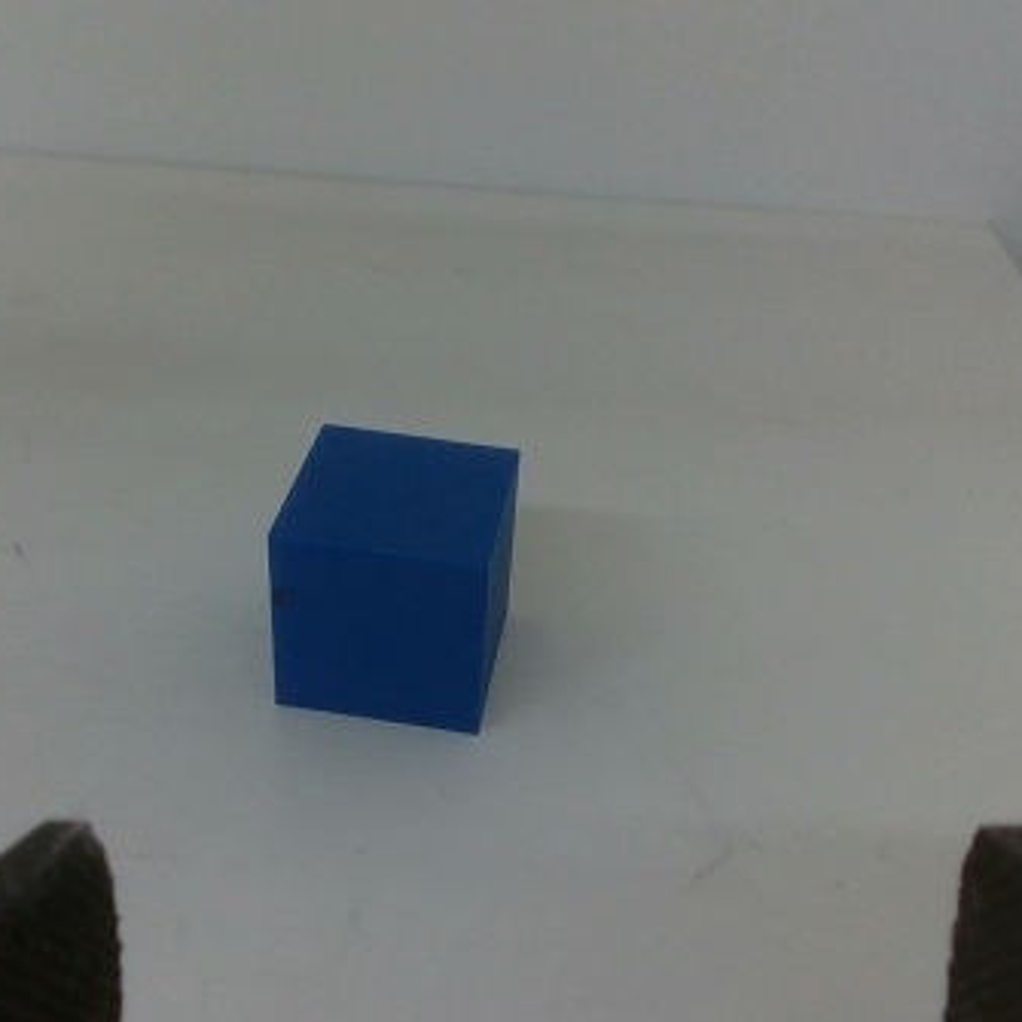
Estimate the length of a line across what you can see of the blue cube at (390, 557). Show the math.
True size ≈ 6.8 cm
Endpoints: (368, 719), (407, 438)
Size in pixels = sqrt((407 - 368)^2 + (719 - 438)^2) = 284 px
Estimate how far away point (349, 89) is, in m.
0.598
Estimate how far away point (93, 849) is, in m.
0.111
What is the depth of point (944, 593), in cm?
38.0
